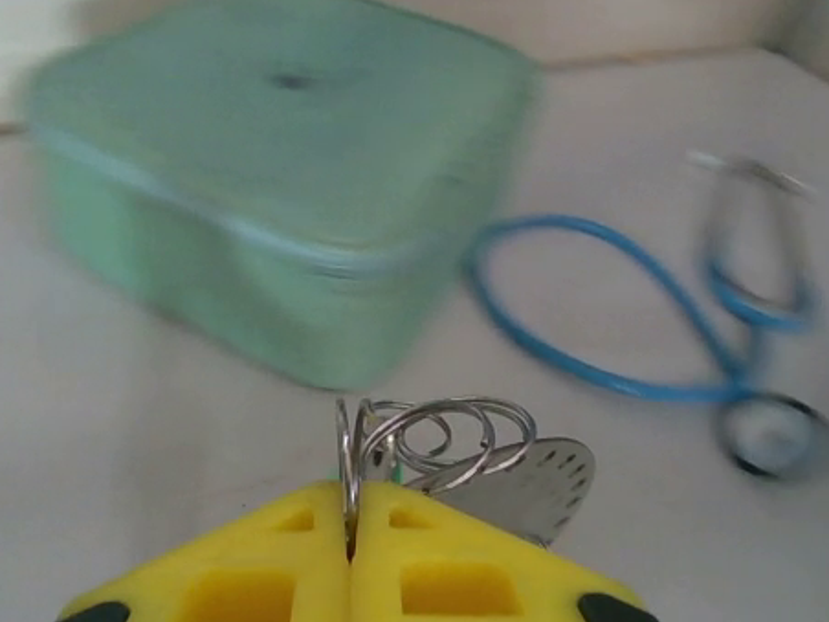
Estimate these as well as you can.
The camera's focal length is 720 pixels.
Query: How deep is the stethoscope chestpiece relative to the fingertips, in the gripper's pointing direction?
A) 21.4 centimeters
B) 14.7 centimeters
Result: A)
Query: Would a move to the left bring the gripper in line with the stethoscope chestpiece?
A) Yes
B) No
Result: B)
